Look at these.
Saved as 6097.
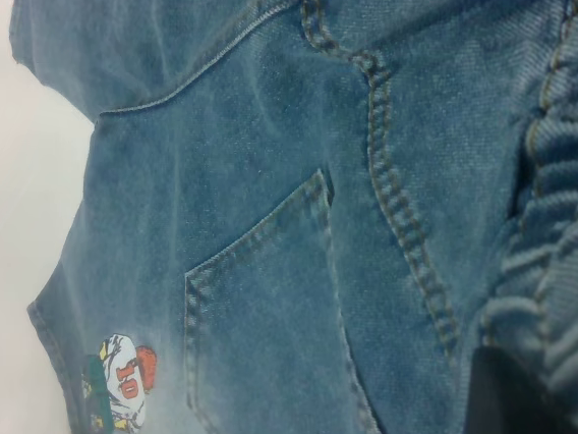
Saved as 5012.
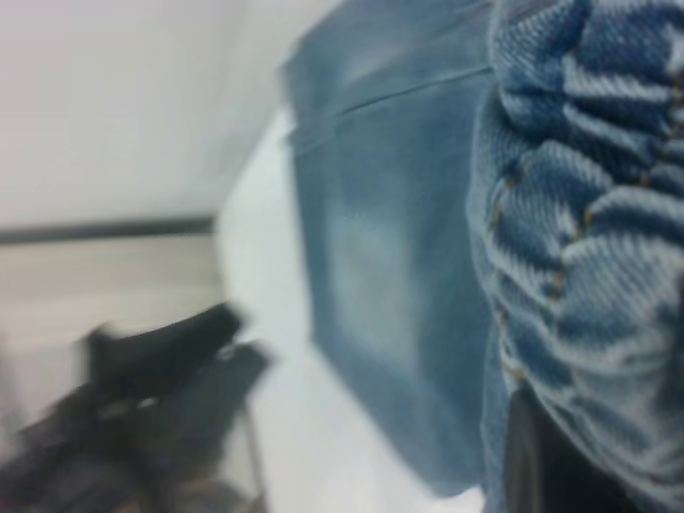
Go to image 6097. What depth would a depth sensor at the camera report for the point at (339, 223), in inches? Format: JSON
{"answer_in": 8.4}
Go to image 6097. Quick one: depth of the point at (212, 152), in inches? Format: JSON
{"answer_in": 10.4}
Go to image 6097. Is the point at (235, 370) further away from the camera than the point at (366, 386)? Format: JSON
{"answer": true}
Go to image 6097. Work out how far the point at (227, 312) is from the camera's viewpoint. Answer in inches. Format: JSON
{"answer_in": 10.6}
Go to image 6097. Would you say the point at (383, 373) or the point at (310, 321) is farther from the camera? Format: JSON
{"answer": "point at (310, 321)"}
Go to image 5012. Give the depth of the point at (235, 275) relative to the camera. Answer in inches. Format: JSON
{"answer_in": 39.5}
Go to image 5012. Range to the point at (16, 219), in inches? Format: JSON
{"answer_in": 39.3}
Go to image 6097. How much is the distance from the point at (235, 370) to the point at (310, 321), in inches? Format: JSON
{"answer_in": 2.2}
